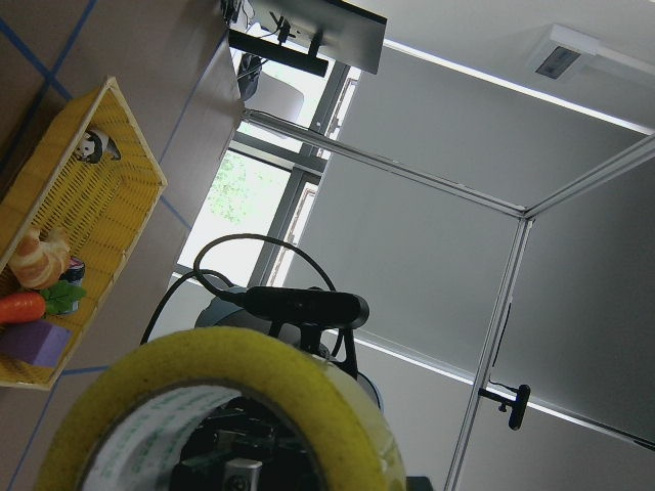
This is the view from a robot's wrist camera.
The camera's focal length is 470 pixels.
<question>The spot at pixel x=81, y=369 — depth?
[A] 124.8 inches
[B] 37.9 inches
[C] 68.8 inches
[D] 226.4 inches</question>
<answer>B</answer>
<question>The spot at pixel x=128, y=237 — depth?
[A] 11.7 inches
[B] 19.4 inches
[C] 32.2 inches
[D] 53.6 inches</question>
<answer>C</answer>
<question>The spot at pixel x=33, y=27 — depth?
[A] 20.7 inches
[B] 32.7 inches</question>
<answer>A</answer>
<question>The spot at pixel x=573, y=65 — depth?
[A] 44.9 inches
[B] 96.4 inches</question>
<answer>B</answer>
